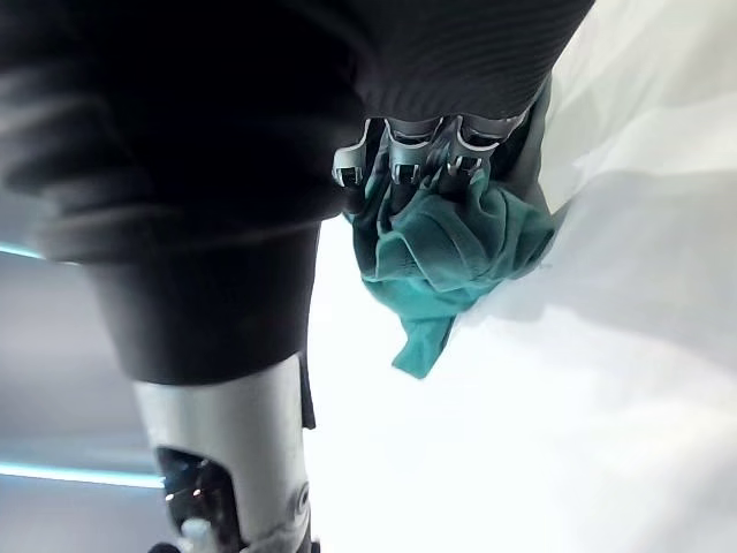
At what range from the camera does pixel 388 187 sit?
0.16 metres

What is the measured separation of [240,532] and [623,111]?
15.4 cm

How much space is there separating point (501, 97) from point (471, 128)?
0.03 metres

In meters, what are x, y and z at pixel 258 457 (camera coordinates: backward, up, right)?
(-0.063, -0.030, -0.018)

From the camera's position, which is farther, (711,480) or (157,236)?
(711,480)

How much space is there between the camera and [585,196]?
12.2 centimetres

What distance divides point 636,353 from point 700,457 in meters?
0.03

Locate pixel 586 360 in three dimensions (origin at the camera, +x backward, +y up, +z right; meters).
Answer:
(-0.116, -0.023, 0.076)

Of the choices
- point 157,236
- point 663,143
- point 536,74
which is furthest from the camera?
point 663,143

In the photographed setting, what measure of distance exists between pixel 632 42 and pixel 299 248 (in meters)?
0.13

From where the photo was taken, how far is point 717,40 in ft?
0.29

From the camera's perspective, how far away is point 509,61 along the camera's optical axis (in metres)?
0.07

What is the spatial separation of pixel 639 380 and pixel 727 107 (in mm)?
74

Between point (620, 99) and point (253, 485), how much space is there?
150 mm

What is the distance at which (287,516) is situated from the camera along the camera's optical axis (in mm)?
69

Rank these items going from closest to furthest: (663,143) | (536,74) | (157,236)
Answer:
(157,236) → (536,74) → (663,143)

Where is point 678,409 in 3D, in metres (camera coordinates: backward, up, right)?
(-0.091, -0.031, 0.084)

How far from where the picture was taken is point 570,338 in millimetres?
122

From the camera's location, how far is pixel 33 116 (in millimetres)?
42

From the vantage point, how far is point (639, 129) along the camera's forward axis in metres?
0.10

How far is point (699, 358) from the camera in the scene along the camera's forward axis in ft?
0.29

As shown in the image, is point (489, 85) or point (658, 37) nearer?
point (489, 85)
